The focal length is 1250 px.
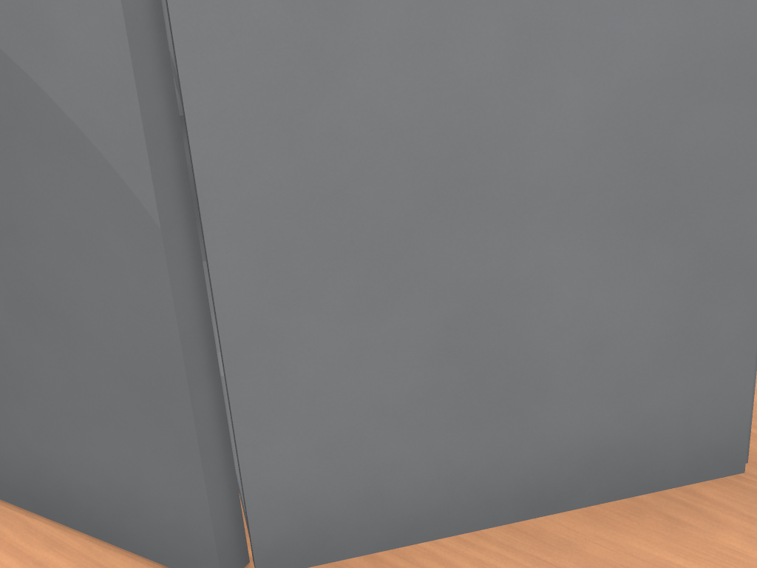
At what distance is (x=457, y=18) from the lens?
0.325m

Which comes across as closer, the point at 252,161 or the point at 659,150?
the point at 252,161

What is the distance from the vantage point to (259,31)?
314 mm

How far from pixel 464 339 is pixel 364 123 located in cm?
7.8

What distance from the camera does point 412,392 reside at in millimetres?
378

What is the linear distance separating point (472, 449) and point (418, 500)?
24 millimetres

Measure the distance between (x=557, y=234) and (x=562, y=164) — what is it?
2.2cm

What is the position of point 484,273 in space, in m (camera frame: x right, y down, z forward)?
(0.031, -0.003, 0.364)

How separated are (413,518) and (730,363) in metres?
0.114

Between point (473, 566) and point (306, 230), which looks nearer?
point (306, 230)

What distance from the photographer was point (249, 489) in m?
0.381

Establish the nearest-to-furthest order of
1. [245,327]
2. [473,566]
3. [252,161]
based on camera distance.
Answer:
[252,161]
[245,327]
[473,566]

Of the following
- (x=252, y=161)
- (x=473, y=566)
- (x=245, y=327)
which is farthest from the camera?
(x=473, y=566)

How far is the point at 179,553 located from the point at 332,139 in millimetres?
147

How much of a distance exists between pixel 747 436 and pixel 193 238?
0.201 meters

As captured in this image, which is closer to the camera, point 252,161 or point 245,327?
point 252,161

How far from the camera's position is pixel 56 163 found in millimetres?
338

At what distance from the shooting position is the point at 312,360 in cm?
36.4

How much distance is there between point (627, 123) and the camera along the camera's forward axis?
0.352 m

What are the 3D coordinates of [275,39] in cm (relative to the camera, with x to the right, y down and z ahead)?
(-2.6, -6.2, 31.6)

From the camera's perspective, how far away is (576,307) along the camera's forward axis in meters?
0.378

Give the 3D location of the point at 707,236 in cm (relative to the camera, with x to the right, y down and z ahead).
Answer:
(9.9, -1.4, 37.7)

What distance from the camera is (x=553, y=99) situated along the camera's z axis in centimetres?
34.3
